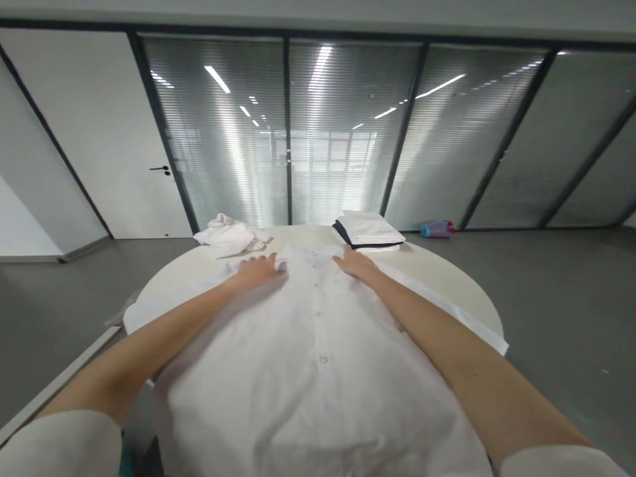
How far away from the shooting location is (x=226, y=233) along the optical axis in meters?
0.621

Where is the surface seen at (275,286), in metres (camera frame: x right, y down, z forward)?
(-0.096, 0.141, 0.456)

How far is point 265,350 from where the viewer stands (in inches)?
12.06

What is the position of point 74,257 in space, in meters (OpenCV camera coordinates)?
(-2.680, 0.281, 2.078)

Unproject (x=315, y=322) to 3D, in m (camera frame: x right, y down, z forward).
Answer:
(-0.005, 0.198, 0.372)

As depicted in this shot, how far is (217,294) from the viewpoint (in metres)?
0.348

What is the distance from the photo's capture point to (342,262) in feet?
1.705

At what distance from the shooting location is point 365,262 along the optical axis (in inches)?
19.06

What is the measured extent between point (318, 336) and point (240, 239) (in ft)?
1.362

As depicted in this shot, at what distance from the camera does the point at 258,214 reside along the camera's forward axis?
5521 mm

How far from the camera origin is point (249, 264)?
1.449 feet

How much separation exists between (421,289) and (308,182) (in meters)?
5.623

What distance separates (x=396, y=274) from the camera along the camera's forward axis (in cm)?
53.3

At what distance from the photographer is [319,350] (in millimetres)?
322
